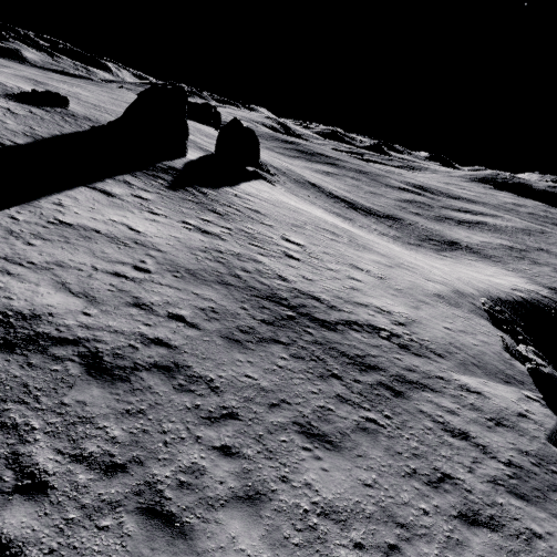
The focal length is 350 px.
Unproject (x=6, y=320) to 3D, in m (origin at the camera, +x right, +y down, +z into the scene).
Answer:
(-7.30, 1.14, 9.69)

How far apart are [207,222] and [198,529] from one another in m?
17.3

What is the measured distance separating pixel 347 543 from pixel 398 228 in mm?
70365

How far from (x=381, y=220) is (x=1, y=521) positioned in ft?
242

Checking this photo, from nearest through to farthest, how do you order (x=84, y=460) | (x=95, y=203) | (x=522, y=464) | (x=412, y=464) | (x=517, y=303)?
(x=84, y=460) < (x=412, y=464) < (x=522, y=464) < (x=95, y=203) < (x=517, y=303)

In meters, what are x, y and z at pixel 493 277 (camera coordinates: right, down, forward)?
(33.05, -0.14, 53.58)

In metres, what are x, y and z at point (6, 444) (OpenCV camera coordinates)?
(-5.19, 3.17, 6.83)

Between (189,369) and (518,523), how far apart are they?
918 centimetres

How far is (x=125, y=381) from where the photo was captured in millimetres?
9016

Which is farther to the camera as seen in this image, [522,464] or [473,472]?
[522,464]

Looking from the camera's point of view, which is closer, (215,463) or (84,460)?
(84,460)

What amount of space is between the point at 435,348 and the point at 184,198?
18.4m

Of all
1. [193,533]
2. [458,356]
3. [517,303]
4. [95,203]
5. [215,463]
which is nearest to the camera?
[193,533]

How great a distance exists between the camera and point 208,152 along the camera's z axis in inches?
1944

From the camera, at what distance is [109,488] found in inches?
262

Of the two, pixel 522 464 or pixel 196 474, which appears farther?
pixel 522 464

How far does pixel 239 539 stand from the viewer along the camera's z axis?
6.50 m

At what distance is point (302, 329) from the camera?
1367cm

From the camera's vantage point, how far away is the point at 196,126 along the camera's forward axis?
76.3 m

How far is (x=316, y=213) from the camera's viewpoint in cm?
4379

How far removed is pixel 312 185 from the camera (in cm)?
7382

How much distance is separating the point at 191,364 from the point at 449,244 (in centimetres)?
7198

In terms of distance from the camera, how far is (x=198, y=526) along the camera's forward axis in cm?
651
